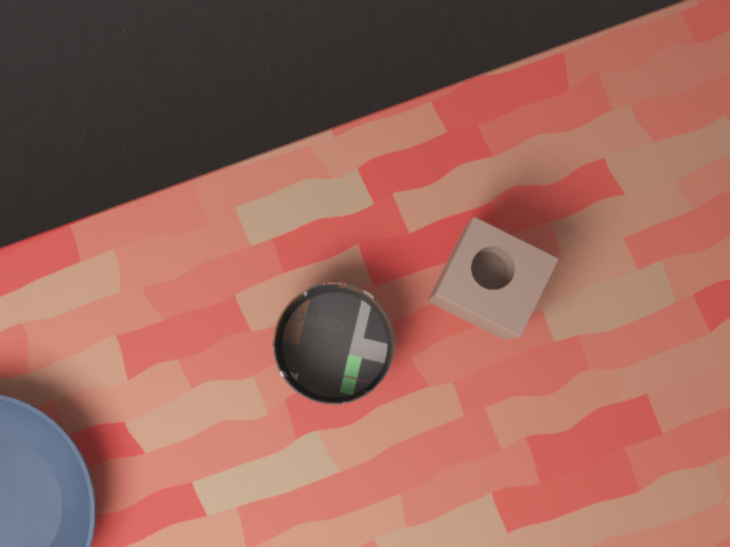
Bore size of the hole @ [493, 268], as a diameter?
About 32 millimeters.
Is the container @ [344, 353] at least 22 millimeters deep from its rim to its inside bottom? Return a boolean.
True
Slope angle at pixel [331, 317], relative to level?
About 0 degrees.
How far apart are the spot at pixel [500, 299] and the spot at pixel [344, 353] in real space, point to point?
About 135 millimeters.
